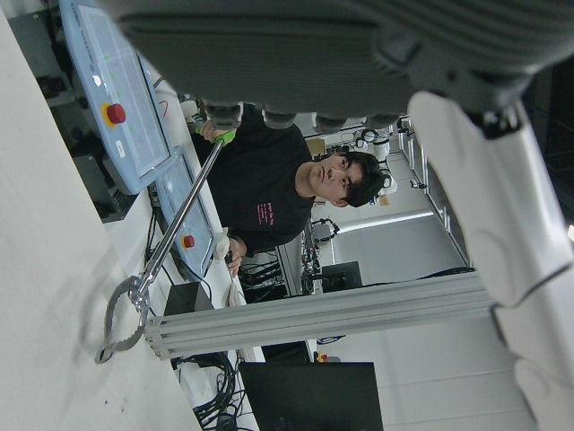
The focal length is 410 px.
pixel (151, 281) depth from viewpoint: 25.2 inches.
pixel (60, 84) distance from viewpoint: 24.1 inches.
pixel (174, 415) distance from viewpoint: 27.5 inches.
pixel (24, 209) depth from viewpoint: 17.7 inches.
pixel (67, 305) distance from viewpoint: 19.3 inches.
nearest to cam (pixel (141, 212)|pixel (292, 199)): Pixel (141, 212).
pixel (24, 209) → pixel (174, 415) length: 17.2 inches.
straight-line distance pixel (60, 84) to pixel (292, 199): 39.3 inches.
